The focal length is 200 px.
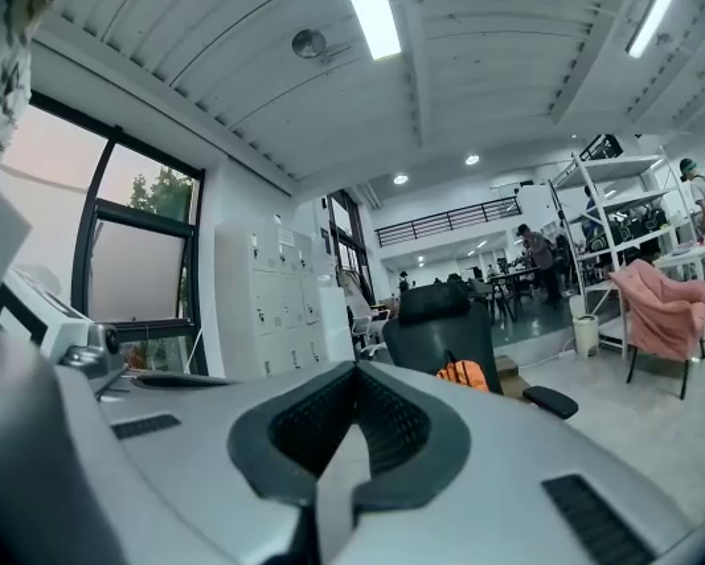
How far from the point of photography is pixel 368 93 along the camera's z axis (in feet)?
4.540

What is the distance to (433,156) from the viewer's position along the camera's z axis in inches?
83.25

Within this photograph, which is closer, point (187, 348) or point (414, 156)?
point (187, 348)

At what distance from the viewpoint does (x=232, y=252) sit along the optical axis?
4.425 ft

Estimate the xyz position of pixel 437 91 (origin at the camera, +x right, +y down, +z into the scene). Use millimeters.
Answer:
(826, -1854, 1374)

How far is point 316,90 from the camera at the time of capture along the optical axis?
4.240 ft

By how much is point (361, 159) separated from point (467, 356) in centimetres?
246.2

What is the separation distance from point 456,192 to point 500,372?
450.9 cm

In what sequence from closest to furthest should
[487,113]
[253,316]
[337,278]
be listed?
[253,316] → [487,113] → [337,278]

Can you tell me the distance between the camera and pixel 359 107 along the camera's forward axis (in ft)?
5.078

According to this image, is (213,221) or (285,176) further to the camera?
(285,176)

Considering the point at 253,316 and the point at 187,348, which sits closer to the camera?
the point at 253,316

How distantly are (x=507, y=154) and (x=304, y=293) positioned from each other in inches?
258.47

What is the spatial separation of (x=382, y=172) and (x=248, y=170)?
1.632 meters

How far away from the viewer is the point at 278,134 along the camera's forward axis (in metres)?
1.722

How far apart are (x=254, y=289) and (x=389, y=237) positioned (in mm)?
4220

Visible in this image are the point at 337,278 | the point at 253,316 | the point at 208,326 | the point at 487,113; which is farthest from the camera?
the point at 337,278

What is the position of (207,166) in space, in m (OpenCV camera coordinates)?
(-1.473, -1.134, 1.563)

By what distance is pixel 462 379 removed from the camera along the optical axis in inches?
27.76

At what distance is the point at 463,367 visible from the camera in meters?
0.728

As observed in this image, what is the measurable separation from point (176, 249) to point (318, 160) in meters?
1.887

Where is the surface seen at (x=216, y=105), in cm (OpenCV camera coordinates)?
(-121.3, -151.2, 116.6)

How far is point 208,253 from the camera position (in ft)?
4.775
